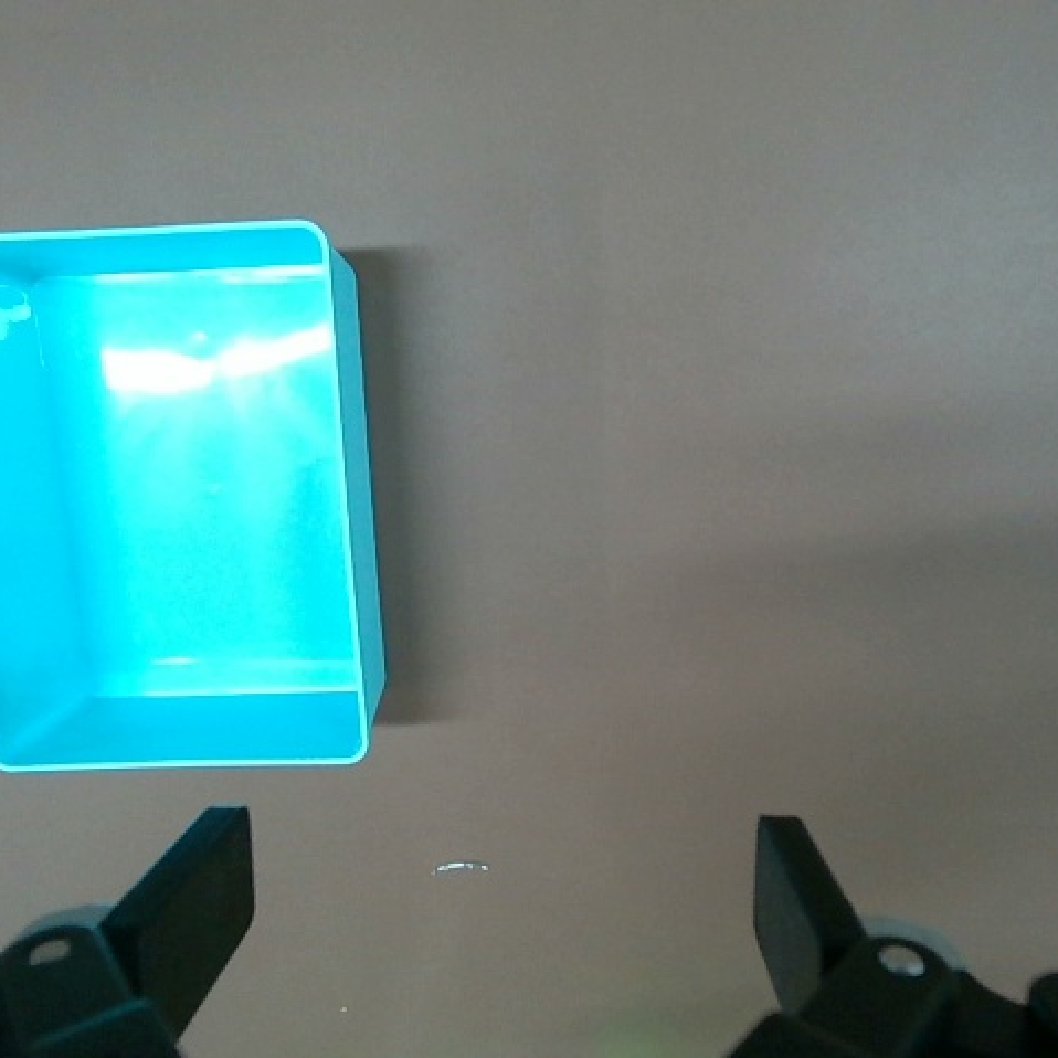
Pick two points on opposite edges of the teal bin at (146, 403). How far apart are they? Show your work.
Actual size ≈ 32.8 cm
Edge pixels: (126, 228), (165, 766)
Size in the image = sqrt((165 - 126)^2 + (766 - 228)^2) = 539 px
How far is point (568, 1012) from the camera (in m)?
0.676
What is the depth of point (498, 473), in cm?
59.8
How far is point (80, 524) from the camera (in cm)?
60.6
